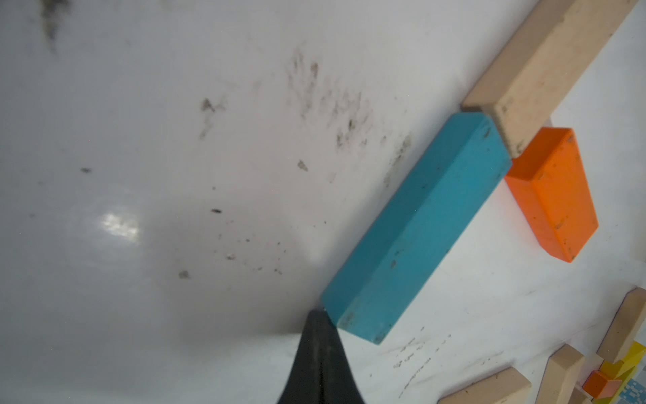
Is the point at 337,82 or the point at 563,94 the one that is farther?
the point at 563,94

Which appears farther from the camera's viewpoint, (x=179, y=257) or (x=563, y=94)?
(x=563, y=94)

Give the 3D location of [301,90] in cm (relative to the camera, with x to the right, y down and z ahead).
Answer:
(-0.5, -3.0, 6.7)

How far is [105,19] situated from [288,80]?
0.041m

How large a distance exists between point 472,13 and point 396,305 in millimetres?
104

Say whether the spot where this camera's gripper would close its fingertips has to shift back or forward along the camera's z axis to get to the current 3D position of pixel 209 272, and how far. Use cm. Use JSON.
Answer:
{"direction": "back", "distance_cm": 2.1}

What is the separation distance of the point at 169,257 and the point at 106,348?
1.30 inches

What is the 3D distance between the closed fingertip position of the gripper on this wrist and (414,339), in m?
0.066

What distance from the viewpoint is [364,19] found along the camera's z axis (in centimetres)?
6.7

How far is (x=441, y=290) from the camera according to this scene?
0.401 feet

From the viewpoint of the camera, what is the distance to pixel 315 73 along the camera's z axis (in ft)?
0.220

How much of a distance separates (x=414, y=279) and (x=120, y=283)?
0.097 meters

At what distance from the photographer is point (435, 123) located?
88 millimetres

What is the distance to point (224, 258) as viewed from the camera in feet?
0.244

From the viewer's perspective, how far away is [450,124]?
87 millimetres

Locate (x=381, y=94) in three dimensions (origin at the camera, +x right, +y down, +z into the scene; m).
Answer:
(0.021, -0.032, 0.076)

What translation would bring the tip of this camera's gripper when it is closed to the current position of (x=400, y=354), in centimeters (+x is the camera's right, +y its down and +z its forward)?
(4.5, 3.2, 3.2)

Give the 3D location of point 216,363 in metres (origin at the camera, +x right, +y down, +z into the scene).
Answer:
(-0.039, 0.058, 0.085)

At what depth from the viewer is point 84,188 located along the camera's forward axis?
56mm

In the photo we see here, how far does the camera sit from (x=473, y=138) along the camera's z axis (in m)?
0.079

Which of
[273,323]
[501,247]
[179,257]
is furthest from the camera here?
[501,247]

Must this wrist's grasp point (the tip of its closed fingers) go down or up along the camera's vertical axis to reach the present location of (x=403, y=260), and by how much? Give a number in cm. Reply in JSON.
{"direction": "up", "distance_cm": 2.8}

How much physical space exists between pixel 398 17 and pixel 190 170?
0.250ft

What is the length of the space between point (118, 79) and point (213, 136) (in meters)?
0.022

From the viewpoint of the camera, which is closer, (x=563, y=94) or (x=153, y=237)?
(x=153, y=237)

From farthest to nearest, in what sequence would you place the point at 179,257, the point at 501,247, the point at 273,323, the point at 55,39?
the point at 501,247
the point at 273,323
the point at 179,257
the point at 55,39

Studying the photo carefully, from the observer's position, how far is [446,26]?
0.255ft
